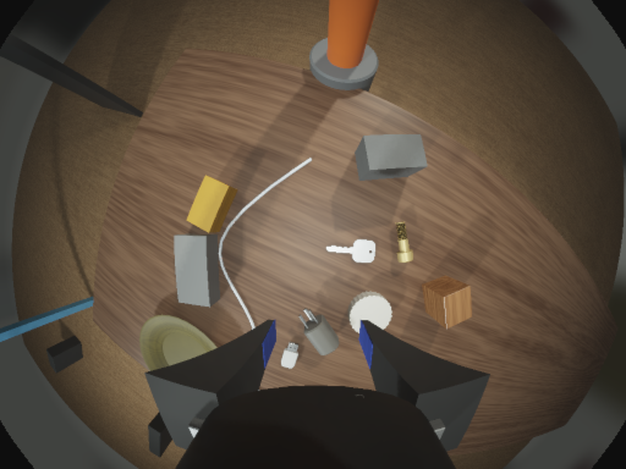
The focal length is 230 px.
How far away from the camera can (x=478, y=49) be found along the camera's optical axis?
1.03 metres

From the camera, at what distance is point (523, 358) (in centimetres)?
25.7

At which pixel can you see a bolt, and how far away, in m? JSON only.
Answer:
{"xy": [404, 244], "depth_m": 0.238}

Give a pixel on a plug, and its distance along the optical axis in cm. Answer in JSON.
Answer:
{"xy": [319, 332], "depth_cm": 22.3}

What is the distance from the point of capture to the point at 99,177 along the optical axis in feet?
3.74

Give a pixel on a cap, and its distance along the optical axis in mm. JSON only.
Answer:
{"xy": [369, 310], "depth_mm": 240}

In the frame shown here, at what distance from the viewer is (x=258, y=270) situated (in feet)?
0.85

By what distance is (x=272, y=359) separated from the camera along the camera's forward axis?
10.35 inches

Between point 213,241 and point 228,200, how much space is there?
0.05 metres

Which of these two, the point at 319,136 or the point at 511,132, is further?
the point at 511,132

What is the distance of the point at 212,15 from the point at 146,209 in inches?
78.04

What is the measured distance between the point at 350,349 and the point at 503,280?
0.25 meters

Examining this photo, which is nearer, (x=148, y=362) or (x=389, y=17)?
(x=148, y=362)

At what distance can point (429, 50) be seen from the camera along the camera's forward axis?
105.4 cm

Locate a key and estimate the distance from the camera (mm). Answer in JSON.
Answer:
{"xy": [358, 250], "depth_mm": 251}

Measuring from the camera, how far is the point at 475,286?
0.831 ft

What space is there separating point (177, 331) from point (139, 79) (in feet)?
6.44

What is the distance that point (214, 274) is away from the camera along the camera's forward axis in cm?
24.6

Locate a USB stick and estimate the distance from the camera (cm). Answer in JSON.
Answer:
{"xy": [290, 356], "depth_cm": 25.5}

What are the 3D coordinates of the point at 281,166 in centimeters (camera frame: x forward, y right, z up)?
(25.2, -3.6, 7.8)

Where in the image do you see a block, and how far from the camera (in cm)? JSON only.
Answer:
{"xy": [448, 301], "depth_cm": 19.9}

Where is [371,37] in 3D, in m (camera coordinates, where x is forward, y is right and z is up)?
(1.061, 0.384, 1.306)
